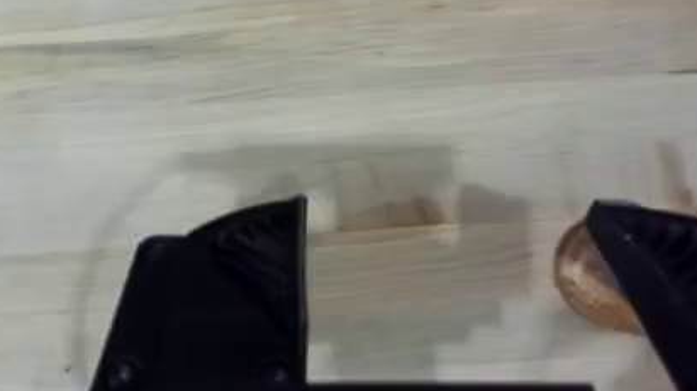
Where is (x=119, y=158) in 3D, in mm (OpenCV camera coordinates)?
(-149, -24, 393)

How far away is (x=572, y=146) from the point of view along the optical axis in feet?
1.371

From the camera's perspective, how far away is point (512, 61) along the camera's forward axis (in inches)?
16.40

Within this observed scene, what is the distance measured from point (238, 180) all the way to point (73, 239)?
112mm

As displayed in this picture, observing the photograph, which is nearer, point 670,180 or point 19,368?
point 19,368

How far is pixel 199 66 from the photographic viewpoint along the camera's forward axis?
39.9 cm

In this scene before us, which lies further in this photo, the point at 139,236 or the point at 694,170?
the point at 694,170

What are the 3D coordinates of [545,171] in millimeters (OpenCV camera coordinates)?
(129, -16, 416)

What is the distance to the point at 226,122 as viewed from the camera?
399 millimetres

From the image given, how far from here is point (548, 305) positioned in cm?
41.4

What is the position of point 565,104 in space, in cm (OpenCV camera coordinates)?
(14.4, -6.1, 41.9)

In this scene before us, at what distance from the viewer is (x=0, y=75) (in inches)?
15.27

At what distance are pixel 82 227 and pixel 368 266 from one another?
0.612 feet

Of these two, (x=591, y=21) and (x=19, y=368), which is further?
(x=591, y=21)

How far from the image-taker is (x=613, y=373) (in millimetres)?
416

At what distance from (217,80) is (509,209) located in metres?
0.210

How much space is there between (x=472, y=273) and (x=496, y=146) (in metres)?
0.085

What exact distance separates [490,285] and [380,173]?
10.2 centimetres

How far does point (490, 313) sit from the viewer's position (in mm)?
410

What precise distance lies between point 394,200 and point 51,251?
0.223 meters

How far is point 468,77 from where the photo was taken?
414 mm
